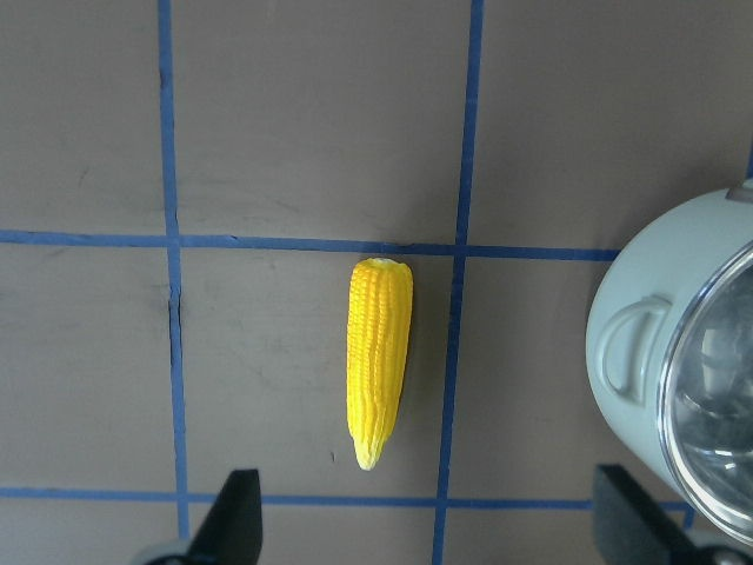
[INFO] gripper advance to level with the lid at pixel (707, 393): 27.2 centimeters
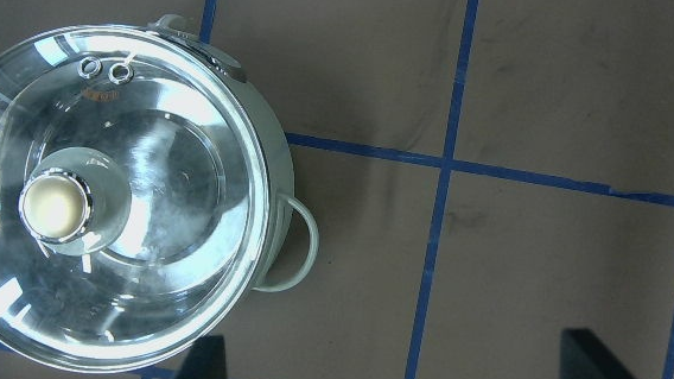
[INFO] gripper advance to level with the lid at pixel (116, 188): 19.2 centimeters
